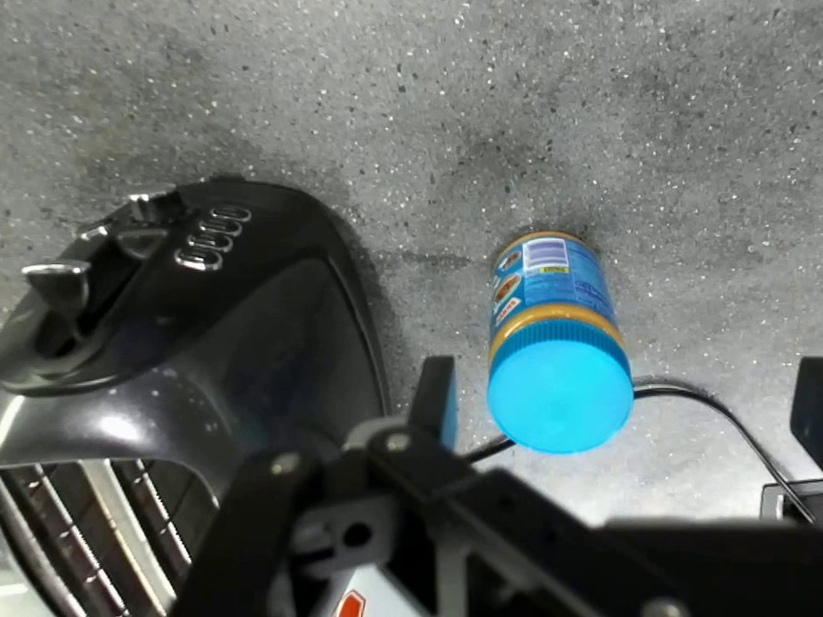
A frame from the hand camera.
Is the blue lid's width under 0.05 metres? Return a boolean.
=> False
